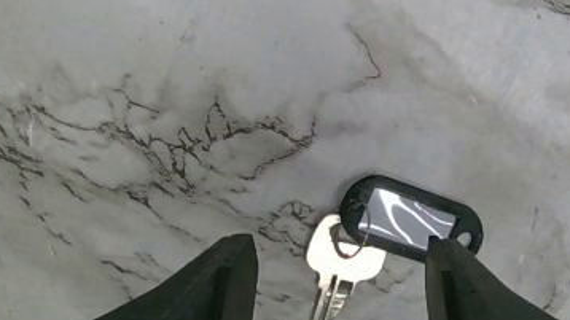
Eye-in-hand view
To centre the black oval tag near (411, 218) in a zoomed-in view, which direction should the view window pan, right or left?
Right

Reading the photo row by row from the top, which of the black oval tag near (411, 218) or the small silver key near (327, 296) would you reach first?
The black oval tag

